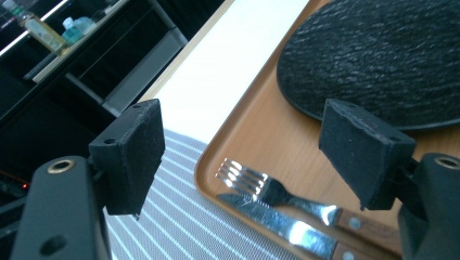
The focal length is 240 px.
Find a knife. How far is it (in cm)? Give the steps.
Pixel: (293, 230)
Edge pixels: (287, 241), (298, 220)
Apparent size = sqrt((298 - 287)^2 + (241 - 220)^2) = 24 px
Actual size: about 1.6 cm
Depth = focal length * actual size / apparent size = 240 * 1.6 / 24 = 16.0 cm
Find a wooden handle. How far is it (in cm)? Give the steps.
Pixel: (371, 230)
Edge pixels: (367, 239), (376, 222)
Apparent size = sqrt((376 - 367)^2 + (239 - 222)^2) = 19 px
Actual size: about 1.1 cm
Depth = focal length * actual size / apparent size = 240 * 1.1 / 19 = 13.9 cm
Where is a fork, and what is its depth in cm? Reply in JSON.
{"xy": [251, 182], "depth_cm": 20.6}
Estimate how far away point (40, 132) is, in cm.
143.9
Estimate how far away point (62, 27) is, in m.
1.35
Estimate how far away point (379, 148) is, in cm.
7.5
